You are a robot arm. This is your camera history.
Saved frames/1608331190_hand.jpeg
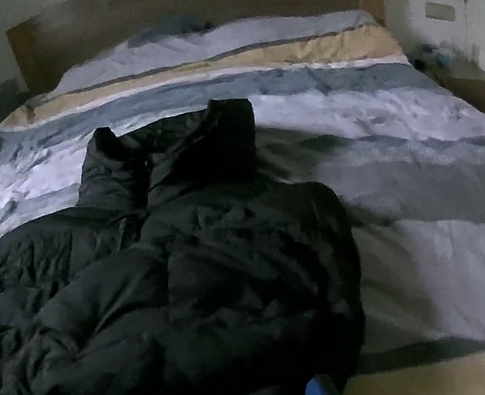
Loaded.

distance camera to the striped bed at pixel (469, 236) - 0.389 metres
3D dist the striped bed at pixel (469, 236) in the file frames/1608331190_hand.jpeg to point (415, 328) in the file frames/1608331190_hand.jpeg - 0.171 metres
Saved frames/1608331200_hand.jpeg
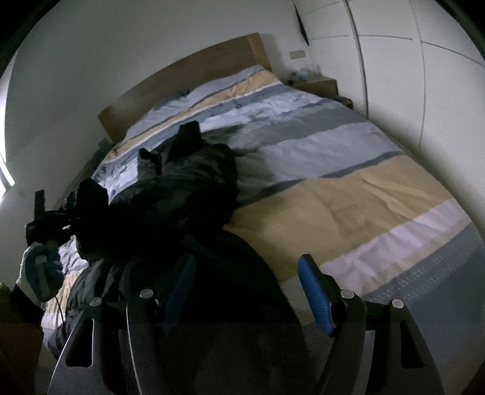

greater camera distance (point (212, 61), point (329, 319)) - point (212, 61)
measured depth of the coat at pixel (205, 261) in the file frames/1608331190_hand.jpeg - 0.289 metres
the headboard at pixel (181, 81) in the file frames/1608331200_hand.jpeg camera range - 1.415 metres
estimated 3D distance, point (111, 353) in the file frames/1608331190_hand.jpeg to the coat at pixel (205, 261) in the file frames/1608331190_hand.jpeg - 0.106 metres
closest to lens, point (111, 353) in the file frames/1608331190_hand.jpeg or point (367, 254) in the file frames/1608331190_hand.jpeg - point (111, 353) in the file frames/1608331190_hand.jpeg
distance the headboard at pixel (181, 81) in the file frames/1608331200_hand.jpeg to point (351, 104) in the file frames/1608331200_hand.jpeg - 1.548 metres
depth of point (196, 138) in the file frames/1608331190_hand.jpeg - 0.536 metres
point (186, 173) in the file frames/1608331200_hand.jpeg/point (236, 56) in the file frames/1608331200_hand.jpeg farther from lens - point (236, 56) in the file frames/1608331200_hand.jpeg
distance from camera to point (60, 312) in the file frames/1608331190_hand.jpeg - 0.284 metres
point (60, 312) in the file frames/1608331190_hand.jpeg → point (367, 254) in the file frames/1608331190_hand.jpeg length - 0.323 metres
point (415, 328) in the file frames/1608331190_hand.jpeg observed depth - 0.296 metres
